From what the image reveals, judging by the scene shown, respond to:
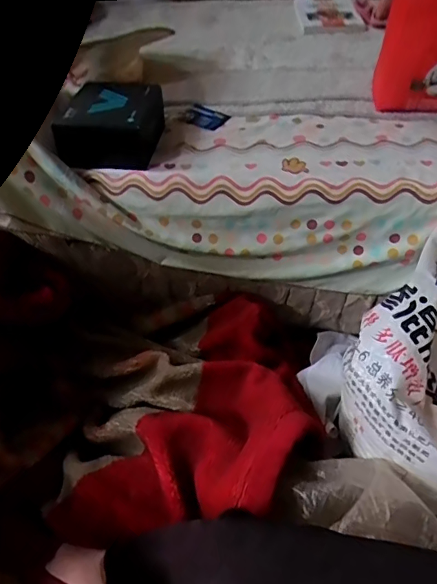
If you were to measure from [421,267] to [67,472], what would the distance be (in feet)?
2.04

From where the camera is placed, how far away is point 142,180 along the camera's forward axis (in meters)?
0.81

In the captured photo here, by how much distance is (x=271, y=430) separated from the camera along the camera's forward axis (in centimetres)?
63.3

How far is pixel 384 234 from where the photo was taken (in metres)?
0.82

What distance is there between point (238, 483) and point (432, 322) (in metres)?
0.34

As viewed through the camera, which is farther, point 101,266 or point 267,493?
point 101,266

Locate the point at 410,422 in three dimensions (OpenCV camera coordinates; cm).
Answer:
(24.4, 16.6, 59.1)

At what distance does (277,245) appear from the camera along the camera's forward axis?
846 millimetres

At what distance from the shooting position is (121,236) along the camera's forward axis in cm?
84.2

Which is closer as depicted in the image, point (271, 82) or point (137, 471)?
point (137, 471)

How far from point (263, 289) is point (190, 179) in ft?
0.88

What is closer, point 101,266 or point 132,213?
point 132,213

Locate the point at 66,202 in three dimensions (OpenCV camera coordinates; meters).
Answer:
(-0.269, -0.157, 0.820)

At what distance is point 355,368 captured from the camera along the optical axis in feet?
2.12

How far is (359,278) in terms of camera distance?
2.844ft

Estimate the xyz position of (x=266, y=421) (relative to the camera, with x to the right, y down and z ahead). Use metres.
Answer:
(0.068, 0.182, 0.654)

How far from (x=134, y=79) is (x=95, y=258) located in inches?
16.07

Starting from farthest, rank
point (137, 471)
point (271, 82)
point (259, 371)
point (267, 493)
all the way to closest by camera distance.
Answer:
point (271, 82) → point (259, 371) → point (137, 471) → point (267, 493)

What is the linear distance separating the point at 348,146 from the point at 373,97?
0.861 ft

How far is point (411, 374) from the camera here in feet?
2.00

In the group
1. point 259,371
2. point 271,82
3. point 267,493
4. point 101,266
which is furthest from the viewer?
point 271,82

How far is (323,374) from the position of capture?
0.82m

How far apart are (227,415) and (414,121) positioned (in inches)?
25.99
